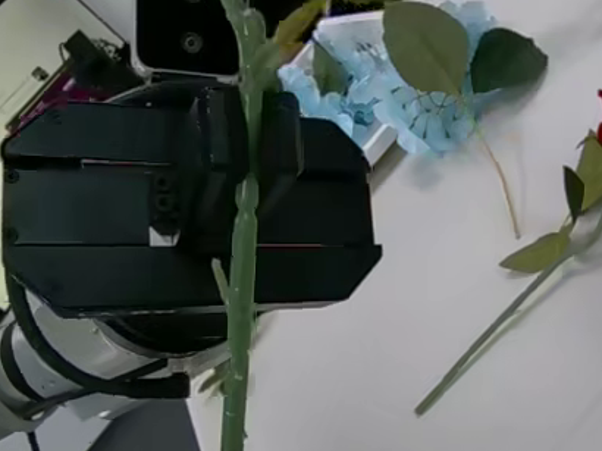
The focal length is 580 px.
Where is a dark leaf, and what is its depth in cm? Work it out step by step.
Position in the image: (501, 58)
Edge pixels: (473, 63), (540, 51)
Size in pixels = √((540 - 473)² + (63 - 51)²) = 68 px
True size ≈ 7.6 cm
Depth = focal length × true size / size in pixels = 580 × 7.6 / 68 = 64.8 cm
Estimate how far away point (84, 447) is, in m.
2.725
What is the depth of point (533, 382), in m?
0.406
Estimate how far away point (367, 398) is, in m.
0.518
